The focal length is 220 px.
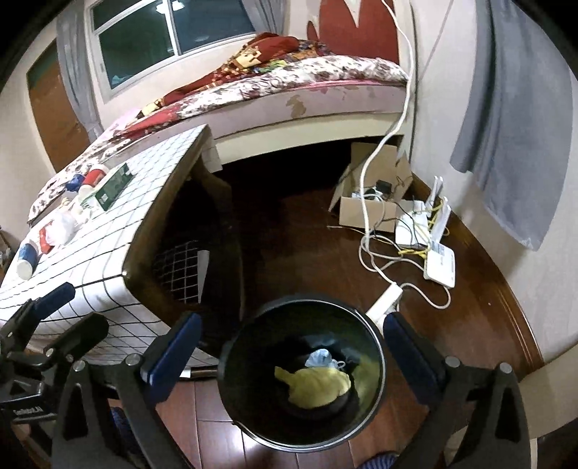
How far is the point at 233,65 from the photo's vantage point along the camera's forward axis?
104.8 cm

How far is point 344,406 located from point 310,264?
428 millimetres

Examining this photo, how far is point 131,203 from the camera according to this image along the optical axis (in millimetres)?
255

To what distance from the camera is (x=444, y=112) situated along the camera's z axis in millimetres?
502

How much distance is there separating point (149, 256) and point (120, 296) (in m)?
0.052

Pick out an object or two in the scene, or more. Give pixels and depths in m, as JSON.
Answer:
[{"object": "black trash bin", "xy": [299, 375], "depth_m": 0.439}, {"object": "yellow crumpled bag", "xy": [315, 386], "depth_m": 0.418}, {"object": "small blue face mask", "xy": [319, 357], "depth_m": 0.459}]

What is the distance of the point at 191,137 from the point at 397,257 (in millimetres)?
655

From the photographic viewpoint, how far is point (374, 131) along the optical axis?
0.693m

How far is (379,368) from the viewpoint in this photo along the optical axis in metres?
0.254

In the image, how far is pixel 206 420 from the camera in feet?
1.300

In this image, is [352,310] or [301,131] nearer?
[352,310]

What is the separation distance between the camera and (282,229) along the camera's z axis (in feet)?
2.658

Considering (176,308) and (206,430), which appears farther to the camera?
(206,430)

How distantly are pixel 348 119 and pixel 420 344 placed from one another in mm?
762

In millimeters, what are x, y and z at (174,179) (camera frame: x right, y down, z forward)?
(-174, -103, 288)

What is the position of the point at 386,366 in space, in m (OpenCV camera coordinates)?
(0.126, 0.155, 0.243)

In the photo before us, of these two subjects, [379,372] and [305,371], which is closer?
[379,372]

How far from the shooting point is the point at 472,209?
1.747 ft
